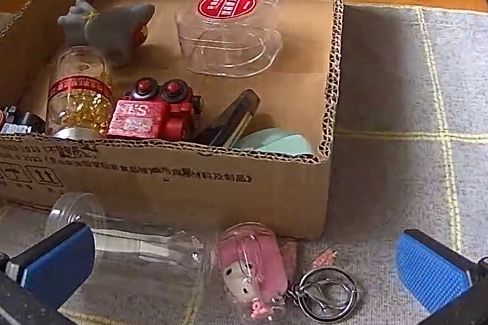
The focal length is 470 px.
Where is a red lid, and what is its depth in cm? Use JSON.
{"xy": [232, 29], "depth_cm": 33.2}
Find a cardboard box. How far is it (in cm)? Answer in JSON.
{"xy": [149, 175], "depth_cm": 24.0}
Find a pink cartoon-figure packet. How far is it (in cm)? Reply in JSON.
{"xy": [254, 269], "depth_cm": 23.6}
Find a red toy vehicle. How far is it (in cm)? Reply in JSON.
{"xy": [156, 112], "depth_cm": 29.0}
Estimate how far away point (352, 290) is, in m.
0.243
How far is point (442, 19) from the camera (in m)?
0.405
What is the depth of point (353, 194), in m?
0.290
